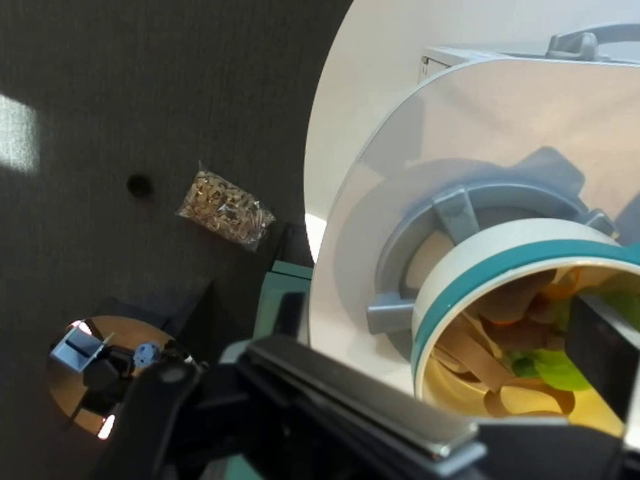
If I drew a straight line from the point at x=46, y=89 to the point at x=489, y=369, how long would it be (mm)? 1599 mm
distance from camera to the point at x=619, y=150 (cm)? 24.0 cm
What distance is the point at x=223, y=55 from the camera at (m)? 1.380 m
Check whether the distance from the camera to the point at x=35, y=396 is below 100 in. Yes
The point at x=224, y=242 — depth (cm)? 160.4 cm
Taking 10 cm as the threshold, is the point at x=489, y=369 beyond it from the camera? Yes
